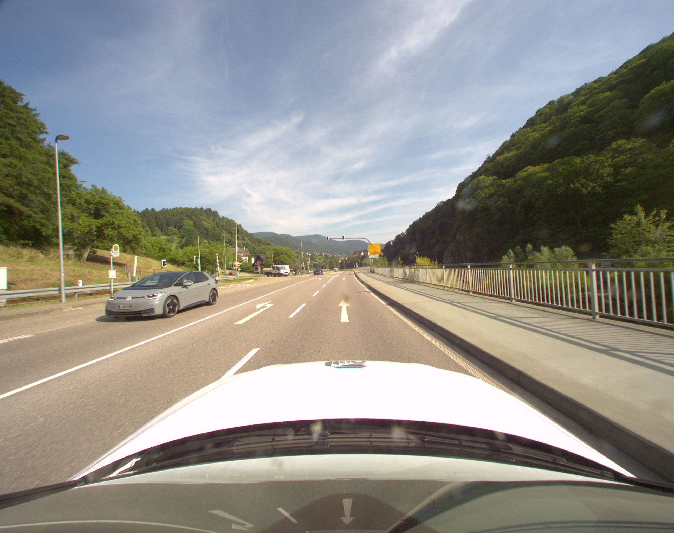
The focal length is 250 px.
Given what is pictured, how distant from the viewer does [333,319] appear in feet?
24.5

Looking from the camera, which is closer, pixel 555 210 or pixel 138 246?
pixel 138 246

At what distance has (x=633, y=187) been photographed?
199 ft

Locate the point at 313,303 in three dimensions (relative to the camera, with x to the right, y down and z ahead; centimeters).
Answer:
(-125, 165, 1099)

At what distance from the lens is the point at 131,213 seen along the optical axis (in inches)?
1261

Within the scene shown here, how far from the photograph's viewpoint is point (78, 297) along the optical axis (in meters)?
16.3

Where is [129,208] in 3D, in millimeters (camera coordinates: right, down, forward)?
(-27862, -7374, 33076)

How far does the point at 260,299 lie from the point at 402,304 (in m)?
7.52

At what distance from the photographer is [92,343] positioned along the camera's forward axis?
17.9 ft

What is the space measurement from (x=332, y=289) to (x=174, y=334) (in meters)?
12.8

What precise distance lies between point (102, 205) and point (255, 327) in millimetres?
33761

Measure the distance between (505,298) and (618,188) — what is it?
86713mm

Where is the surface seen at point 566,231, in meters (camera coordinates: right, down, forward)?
(66.18, -9.73, 74.22)

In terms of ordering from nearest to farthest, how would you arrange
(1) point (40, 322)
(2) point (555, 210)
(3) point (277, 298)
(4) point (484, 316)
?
1. (4) point (484, 316)
2. (1) point (40, 322)
3. (3) point (277, 298)
4. (2) point (555, 210)

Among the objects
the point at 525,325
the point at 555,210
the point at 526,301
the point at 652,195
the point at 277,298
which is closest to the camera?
the point at 525,325

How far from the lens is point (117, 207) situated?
31331mm

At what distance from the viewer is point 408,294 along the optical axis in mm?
11681

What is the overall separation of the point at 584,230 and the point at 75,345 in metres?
98.5

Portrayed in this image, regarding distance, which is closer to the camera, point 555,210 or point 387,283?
point 387,283

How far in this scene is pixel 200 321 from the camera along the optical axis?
25.1 ft

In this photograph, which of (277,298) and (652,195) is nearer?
(277,298)

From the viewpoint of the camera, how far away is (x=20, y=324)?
7.96m

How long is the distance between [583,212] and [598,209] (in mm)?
3305
